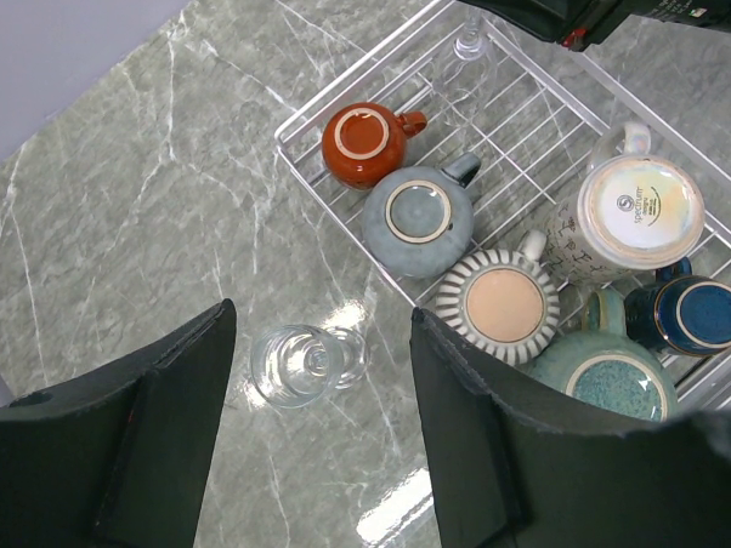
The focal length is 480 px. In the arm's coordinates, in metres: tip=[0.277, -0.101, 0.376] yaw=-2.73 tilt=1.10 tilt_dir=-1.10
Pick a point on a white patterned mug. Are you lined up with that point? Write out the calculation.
White patterned mug: at (497, 298)
Going straight down, the gripper lands at: (382, 349)
Offset right in the picture ≈ 0.098 m
Offset up in the picture ≈ 0.037 m
Picture right, in the arm's axes = (cos(yaw), sin(yaw)) = (cos(-2.73), sin(-2.73)) = (-0.916, -0.400)
Picture up, in the arm's axes = (-sin(yaw), cos(yaw)) = (0.400, -0.916)
Move = offset right · picture right + offset up · picture up = 0.098 · (-0.916, -0.400) + 0.037 · (0.400, -0.916) = (-0.075, -0.073) m
Target = tip + move = (0.277, -0.101) + (-0.075, -0.073) = (0.202, -0.174) m
Length of the move = √((-0.075)² + (-0.073)²) = 0.105 m
Lined up (within 0.02 m)? 0.105 ≥ 0.02, so no
